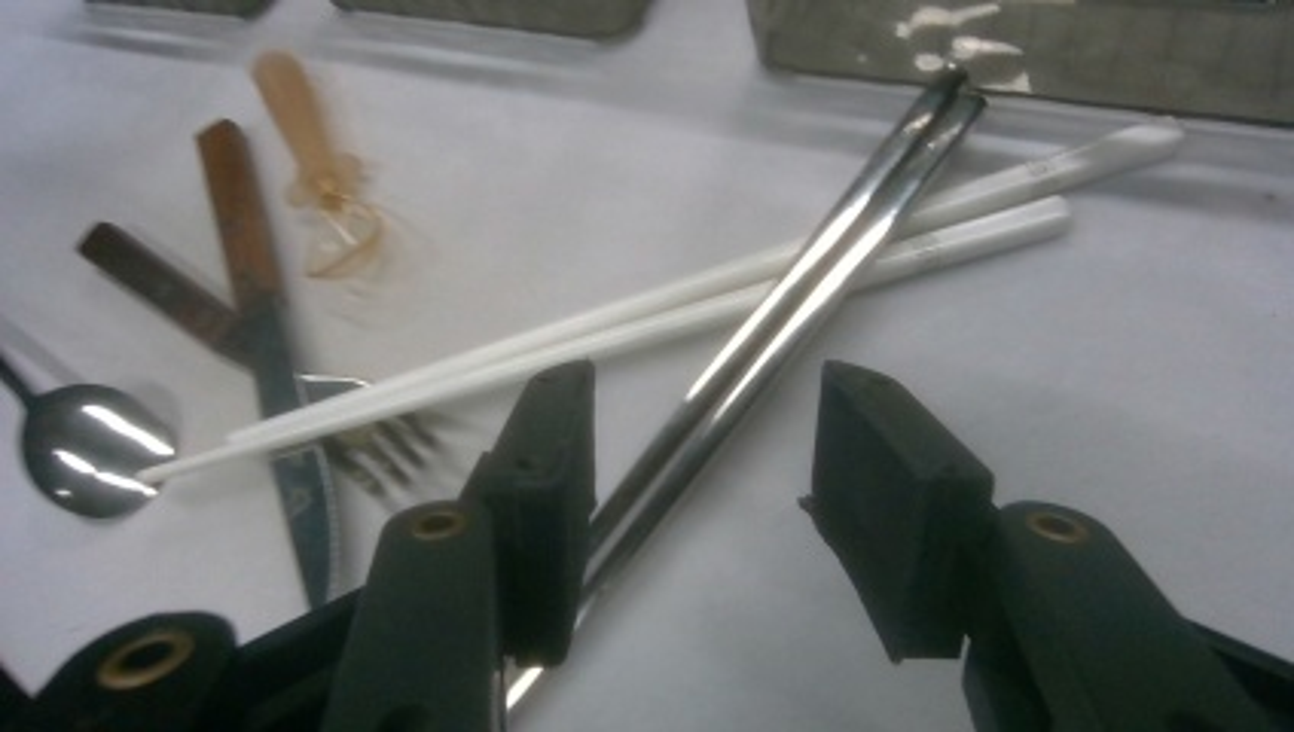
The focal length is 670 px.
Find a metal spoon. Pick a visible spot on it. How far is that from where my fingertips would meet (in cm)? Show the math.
Where the fingertips would meet: pixel (698, 405), depth ~ 11.2 cm
Metal spoon: pixel (96, 437), depth ~ 20.0 cm
Ahead = object depth - fingertip depth = 20.0 - 11.2 = 8.8 cm
Right of the fingertips ~ -17.6 cm
Down from the fingertips ~ 1.5 cm
Total distance = sqrt(ahead**2 + right**2 + down**2) = sqrt(8.8**2 + (-17.6)**2 + 1.5**2) = 19.7 cm
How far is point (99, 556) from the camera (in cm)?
19.4
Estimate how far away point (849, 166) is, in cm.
17.2
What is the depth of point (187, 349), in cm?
21.9
